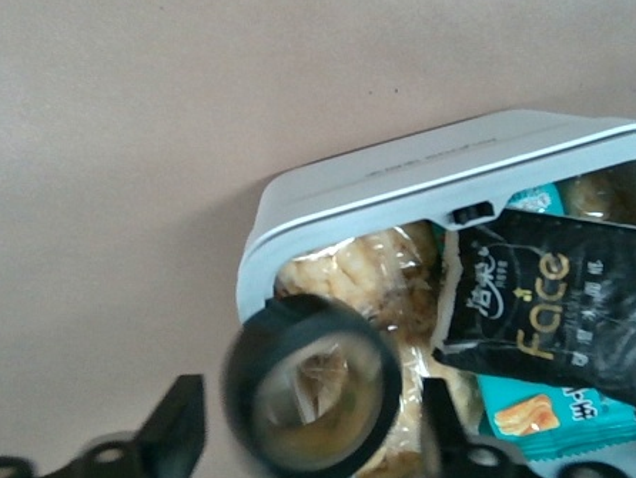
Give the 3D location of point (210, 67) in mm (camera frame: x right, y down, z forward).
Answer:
(-49, -79, 253)

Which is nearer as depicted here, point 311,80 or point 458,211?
point 458,211

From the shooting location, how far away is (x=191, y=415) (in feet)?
0.486

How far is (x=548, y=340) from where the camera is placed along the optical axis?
0.579 feet

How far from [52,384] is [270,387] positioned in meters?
0.203

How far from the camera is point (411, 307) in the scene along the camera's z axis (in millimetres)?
215

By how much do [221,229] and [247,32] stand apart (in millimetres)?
94

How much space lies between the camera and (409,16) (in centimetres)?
25.0

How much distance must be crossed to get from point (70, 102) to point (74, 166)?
3.0 cm

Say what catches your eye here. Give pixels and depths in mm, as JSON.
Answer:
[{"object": "blurred black tape roll", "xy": [308, 394], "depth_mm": 161}]

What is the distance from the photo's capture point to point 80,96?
25.4 cm

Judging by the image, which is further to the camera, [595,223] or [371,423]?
[595,223]

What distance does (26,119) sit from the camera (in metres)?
0.256

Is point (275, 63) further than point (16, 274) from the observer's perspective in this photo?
No

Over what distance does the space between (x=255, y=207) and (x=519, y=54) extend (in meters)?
0.148

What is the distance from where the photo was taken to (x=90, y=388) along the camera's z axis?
0.301 m

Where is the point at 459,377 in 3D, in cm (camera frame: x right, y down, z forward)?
(5.7, 5.5, 22.1)

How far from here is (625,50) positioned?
0.851ft
